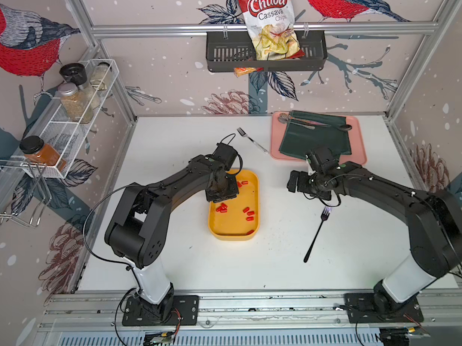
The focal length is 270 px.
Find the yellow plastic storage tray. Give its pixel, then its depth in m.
(237, 218), 0.917 m
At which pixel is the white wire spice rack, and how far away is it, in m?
(50, 155), 0.638 m
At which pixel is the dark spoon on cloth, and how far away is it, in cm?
(285, 117), 120.6 cm
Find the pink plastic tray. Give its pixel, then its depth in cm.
(357, 157), 107.9 cm
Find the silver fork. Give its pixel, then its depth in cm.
(265, 150), 110.1 cm
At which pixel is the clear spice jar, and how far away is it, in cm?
(101, 73), 87.7 cm
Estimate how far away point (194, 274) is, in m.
0.839
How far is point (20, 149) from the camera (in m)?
0.598
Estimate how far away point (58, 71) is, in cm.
73.8
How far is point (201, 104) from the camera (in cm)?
124.7
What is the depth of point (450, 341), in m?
0.713
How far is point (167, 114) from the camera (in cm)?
125.1
